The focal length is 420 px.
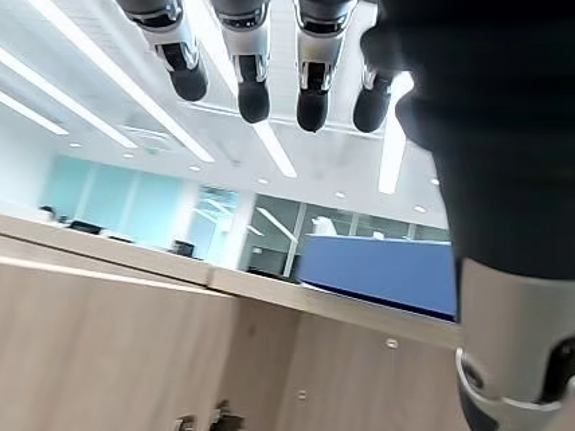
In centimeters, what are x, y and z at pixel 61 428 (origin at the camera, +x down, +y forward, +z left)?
(9.6, 18.6, 10.2)

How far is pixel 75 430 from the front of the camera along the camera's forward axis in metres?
0.193

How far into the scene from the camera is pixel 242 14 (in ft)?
0.447

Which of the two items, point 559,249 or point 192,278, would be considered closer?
point 559,249

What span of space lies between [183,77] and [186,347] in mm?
164

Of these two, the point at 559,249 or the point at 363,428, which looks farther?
the point at 363,428

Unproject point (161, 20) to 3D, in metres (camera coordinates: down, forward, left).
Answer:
(-0.058, 0.127, 0.038)

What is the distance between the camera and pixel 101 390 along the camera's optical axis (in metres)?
0.203

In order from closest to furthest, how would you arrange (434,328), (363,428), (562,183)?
1. (562,183)
2. (434,328)
3. (363,428)

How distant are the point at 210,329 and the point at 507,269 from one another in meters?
0.236

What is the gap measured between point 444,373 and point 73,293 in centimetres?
42.3

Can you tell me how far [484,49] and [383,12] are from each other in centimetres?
1.5

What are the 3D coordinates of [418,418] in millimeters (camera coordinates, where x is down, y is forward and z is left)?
(228, 472, -146)

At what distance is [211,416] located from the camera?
0.965 ft

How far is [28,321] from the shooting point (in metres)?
0.167

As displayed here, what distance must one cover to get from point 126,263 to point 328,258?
0.510 feet

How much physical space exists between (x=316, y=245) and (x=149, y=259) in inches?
5.06

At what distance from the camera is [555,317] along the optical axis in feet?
0.216

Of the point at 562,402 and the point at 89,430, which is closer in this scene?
the point at 562,402

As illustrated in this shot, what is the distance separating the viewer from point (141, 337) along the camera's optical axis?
0.222 meters

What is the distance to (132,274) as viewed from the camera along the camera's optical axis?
320 millimetres

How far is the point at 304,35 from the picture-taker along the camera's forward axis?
157mm

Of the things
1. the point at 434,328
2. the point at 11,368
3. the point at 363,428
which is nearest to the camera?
the point at 11,368
